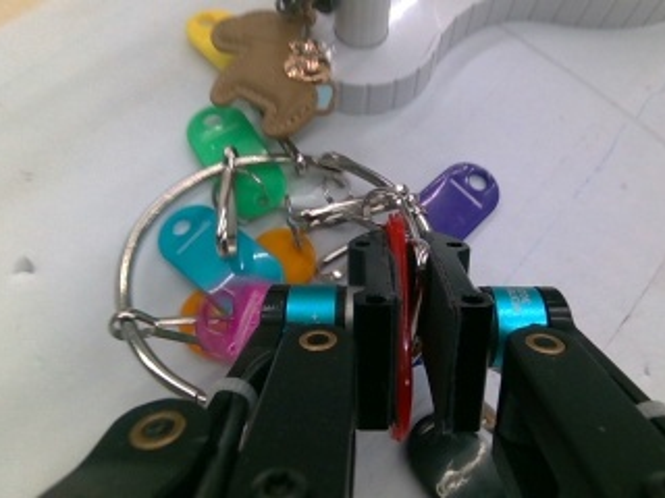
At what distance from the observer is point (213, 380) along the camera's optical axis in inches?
5.20

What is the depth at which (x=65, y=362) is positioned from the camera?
0.135 metres

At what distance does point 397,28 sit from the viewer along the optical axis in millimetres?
165

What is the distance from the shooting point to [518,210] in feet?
0.499

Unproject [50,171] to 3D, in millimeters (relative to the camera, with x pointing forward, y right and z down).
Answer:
(158, -95, -27)

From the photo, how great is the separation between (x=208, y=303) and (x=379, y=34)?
0.110 meters

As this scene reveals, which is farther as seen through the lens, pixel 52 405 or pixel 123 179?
pixel 123 179

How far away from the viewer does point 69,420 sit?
0.129 m

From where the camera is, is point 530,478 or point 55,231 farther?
point 55,231

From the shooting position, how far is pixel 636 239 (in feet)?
0.486

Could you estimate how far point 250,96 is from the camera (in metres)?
0.149

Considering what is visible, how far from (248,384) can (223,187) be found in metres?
0.089

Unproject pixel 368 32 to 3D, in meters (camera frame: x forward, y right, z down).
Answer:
(0.156, 0.013, -0.076)

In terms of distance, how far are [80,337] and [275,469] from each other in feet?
0.370

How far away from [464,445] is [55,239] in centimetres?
13.7

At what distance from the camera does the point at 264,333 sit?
80 mm

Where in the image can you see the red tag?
(402, 330)

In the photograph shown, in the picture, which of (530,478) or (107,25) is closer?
(530,478)
